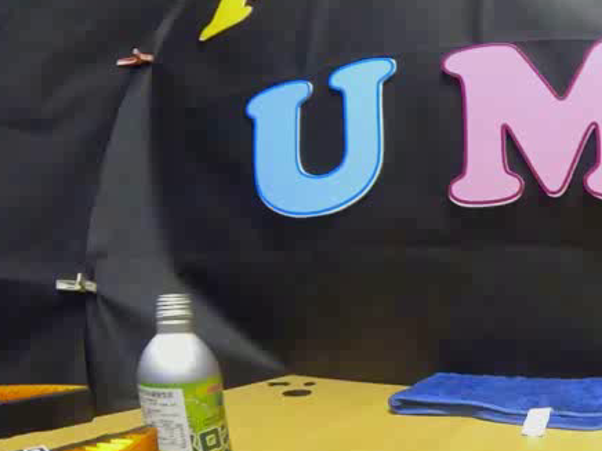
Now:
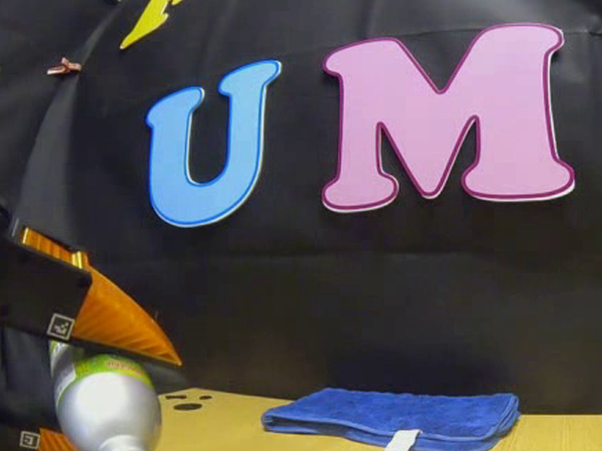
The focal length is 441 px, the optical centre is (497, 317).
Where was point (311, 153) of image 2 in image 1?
[427, 149]
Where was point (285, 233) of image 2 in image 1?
[401, 225]
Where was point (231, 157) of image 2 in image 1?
[349, 151]
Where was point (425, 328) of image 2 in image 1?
[545, 316]
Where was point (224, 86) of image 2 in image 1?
[335, 81]
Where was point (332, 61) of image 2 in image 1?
[450, 62]
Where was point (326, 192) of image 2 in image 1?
[452, 187]
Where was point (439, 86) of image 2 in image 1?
[559, 92]
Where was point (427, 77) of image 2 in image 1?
[547, 84]
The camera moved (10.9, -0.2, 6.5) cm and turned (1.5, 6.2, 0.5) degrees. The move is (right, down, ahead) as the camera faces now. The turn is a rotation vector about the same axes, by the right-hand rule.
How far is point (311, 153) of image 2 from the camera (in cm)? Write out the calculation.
Match in image 1: (427, 149)
Lens distortion: too large to triangulate
Depth ≈ 60.4 cm
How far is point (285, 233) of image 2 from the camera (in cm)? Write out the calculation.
Match in image 1: (401, 225)
Lens distortion: too large to triangulate
Depth ≈ 64.2 cm
